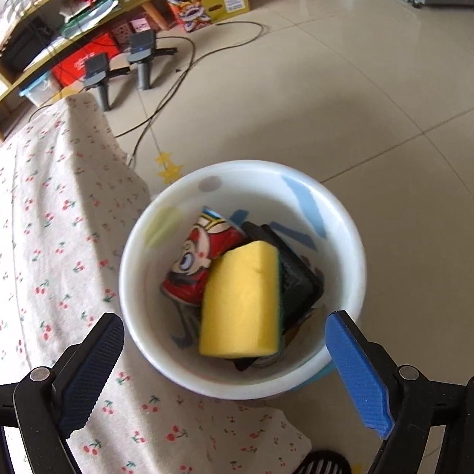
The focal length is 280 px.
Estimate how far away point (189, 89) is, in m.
0.742
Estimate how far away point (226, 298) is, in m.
0.218
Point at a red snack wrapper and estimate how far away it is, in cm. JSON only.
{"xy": [198, 260], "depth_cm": 24.1}
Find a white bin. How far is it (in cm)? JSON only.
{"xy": [340, 221], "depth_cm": 20.3}
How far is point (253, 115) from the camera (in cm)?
65.7
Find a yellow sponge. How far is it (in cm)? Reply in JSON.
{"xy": [241, 302], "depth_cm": 20.7}
